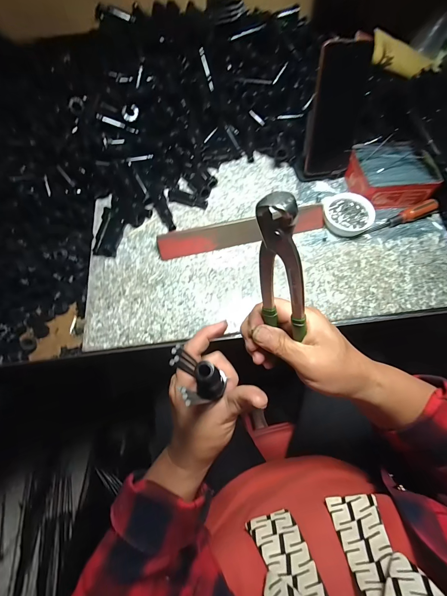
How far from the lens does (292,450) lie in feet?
1.737

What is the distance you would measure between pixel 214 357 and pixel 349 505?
0.170m

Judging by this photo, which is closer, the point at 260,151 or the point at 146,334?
the point at 146,334

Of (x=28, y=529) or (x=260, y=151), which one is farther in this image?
(x=28, y=529)

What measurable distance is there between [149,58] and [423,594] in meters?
0.719

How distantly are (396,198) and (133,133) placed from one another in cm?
45.2

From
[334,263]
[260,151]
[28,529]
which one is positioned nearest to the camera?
[334,263]

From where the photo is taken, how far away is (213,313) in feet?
1.256

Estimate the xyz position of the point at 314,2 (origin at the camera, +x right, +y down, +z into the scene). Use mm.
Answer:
(174, -565, 532)

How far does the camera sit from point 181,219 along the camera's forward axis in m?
0.455

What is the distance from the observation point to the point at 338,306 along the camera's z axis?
388 millimetres

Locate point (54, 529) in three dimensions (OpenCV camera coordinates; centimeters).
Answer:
(-55.9, 76.9, 92.0)

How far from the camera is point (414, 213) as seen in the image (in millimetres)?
436

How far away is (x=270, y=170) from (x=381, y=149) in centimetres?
18.6

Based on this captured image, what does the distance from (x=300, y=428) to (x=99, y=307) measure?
42.7 cm

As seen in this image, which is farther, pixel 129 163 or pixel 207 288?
pixel 129 163

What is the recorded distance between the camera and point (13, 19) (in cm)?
49.3

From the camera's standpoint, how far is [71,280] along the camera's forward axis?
41.7 centimetres

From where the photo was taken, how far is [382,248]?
43.1 cm

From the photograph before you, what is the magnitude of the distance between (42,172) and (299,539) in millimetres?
570

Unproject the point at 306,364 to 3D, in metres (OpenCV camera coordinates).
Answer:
(0.071, 0.057, 0.237)

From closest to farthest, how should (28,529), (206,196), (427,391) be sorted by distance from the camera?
(427,391) → (206,196) → (28,529)

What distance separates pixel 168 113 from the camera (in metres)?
0.465
